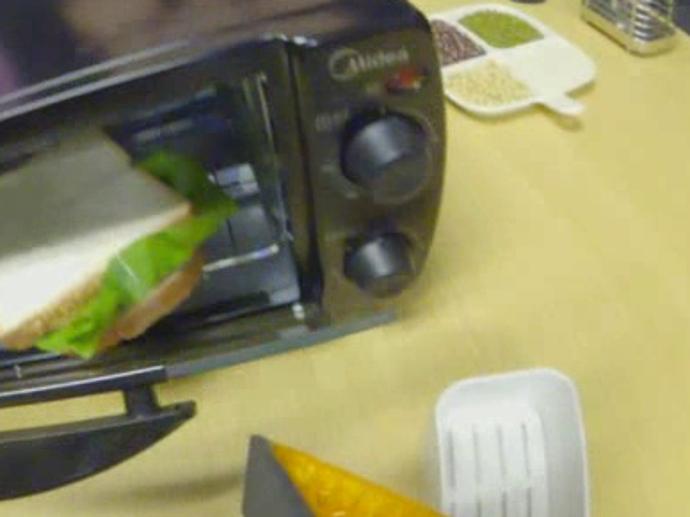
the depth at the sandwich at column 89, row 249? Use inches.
Close to 8.9 in.
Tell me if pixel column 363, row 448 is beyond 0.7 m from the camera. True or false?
false
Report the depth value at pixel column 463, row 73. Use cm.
Around 47.3 cm.
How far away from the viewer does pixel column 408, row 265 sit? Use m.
Maybe 0.273 m.
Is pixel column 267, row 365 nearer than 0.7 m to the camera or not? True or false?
true
